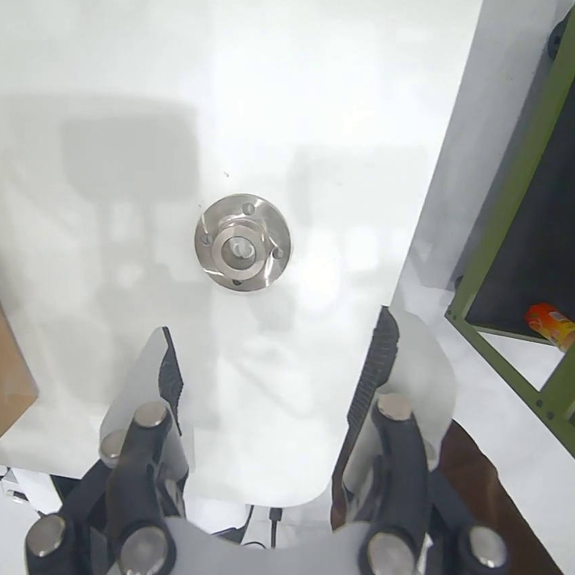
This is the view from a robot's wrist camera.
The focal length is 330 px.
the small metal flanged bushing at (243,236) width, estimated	5.4 cm
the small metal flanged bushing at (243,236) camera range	18.0 cm
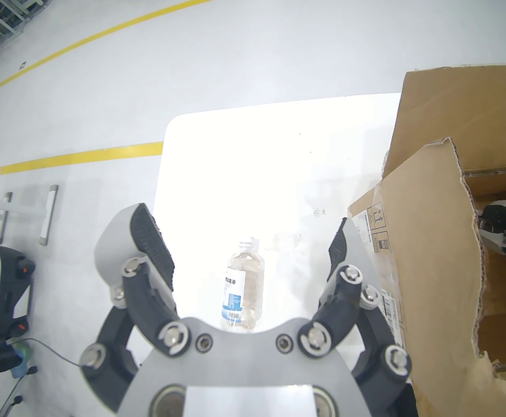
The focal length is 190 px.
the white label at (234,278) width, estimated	3.7 cm
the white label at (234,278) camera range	35.2 cm
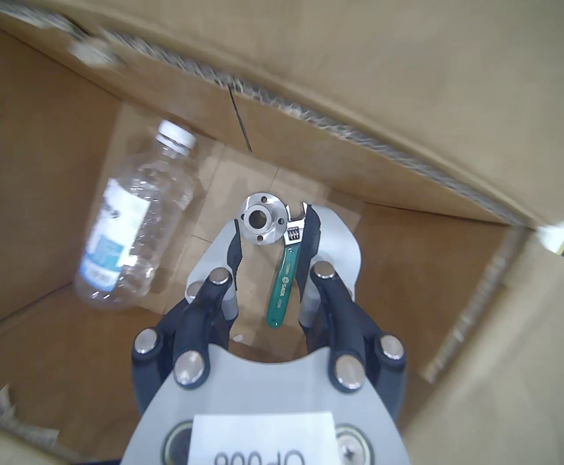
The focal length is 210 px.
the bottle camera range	17.7 cm
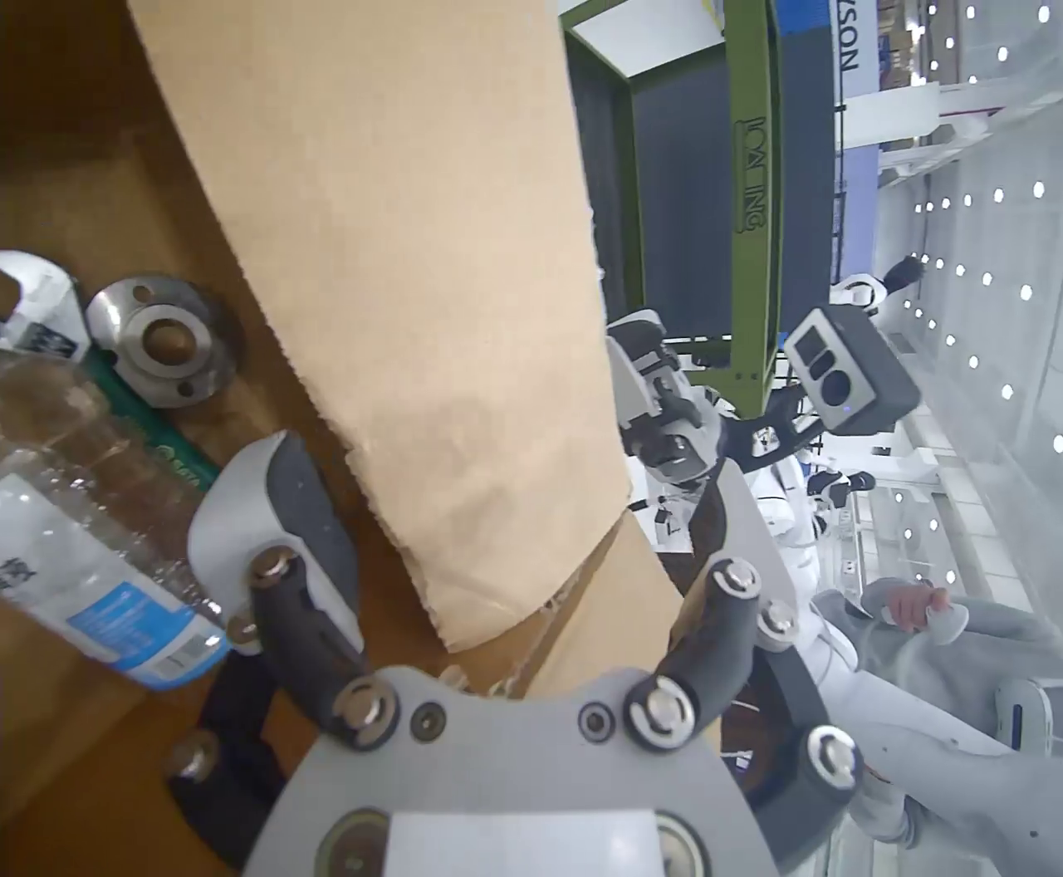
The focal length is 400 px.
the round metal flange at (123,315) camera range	15.9 cm
